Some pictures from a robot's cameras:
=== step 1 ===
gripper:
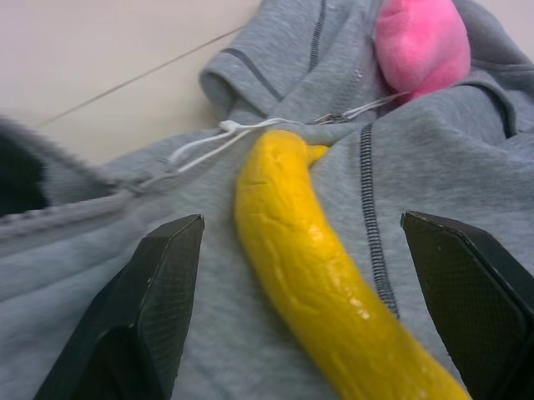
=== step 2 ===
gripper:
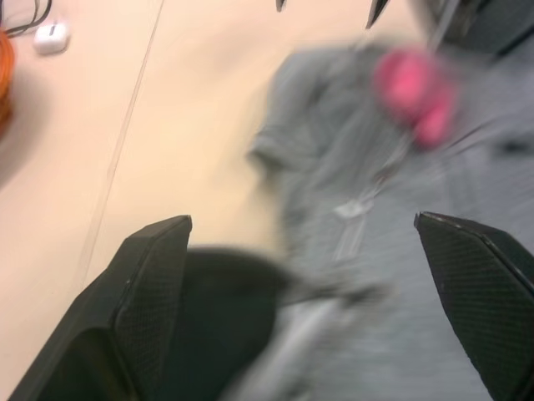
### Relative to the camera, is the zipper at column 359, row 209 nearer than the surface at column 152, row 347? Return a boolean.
false

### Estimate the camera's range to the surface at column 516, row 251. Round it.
3in

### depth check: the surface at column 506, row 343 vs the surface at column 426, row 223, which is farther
the surface at column 426, row 223

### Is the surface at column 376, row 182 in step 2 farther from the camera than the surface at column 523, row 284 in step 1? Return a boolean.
true

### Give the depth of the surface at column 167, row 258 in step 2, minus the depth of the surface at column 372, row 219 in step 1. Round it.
-2in

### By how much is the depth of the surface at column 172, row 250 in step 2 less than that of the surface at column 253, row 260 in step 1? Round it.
1in

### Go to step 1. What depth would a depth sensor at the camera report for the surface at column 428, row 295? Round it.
3in

